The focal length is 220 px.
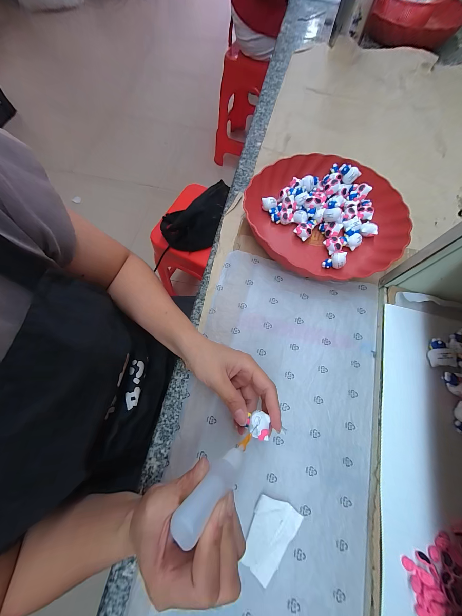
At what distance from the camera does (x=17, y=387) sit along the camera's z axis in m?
0.17

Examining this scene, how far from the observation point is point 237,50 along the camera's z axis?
3.566 ft

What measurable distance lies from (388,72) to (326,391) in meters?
0.76

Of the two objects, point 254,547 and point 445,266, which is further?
point 445,266

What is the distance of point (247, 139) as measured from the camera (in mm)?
463

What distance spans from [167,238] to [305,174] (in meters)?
0.42

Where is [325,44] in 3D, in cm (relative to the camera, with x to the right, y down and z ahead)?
(25.8, -72.0, 58.8)

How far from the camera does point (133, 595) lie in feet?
0.71

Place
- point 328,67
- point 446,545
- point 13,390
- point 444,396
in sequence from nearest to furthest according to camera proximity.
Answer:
point 13,390
point 446,545
point 444,396
point 328,67

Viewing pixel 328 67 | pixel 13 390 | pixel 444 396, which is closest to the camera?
pixel 13 390

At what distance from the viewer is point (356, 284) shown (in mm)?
330

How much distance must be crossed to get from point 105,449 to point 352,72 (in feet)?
3.05

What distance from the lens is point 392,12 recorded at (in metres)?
0.56

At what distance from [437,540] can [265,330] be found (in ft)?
0.88

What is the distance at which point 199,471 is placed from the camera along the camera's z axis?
0.16 meters

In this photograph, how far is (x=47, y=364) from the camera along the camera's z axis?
0.19m

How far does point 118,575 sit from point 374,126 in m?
0.85

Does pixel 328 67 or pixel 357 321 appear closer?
pixel 357 321

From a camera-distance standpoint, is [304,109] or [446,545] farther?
[304,109]

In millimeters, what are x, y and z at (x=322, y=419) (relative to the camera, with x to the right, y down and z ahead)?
(113, 138, 266)

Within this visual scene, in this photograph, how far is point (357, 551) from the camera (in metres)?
0.23

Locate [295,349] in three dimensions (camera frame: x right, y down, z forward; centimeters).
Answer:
(8.8, 5.7, 29.5)

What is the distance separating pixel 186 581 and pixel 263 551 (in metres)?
0.15
